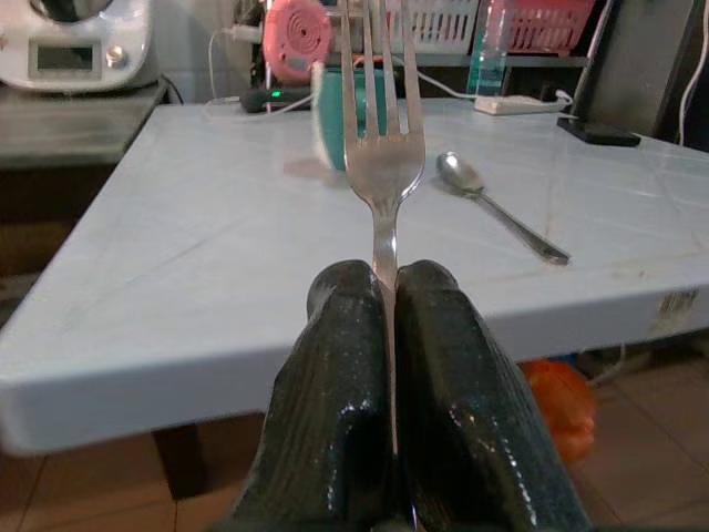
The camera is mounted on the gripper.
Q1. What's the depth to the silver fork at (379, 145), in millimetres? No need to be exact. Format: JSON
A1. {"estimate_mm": 125}

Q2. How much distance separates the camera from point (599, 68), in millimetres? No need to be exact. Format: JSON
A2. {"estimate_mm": 1047}

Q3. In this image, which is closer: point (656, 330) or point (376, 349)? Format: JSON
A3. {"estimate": "point (376, 349)"}

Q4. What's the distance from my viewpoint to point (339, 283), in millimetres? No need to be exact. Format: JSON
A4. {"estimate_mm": 85}

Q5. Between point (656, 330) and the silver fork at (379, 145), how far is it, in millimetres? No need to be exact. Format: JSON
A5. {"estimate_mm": 248}

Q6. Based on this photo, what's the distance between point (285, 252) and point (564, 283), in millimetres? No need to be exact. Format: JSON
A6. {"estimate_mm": 180}

